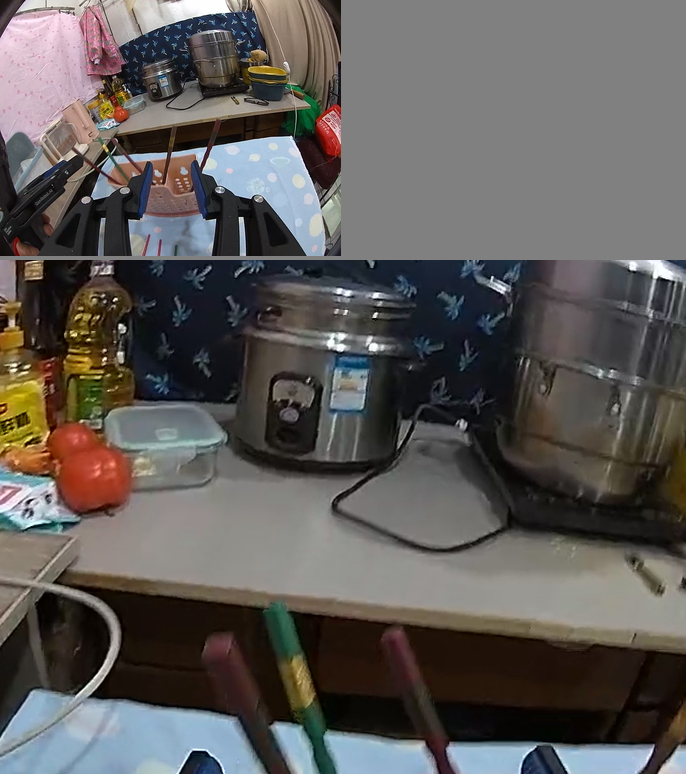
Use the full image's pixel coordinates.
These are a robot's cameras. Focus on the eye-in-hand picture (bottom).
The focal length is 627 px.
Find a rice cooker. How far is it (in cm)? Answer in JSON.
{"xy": [323, 382], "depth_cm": 77.4}
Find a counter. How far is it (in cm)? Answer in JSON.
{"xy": [368, 554], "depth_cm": 66.8}
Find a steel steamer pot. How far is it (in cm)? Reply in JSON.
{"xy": [612, 368], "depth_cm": 67.3}
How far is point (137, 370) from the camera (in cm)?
110.7
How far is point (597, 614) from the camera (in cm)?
62.4
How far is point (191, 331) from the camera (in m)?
1.045
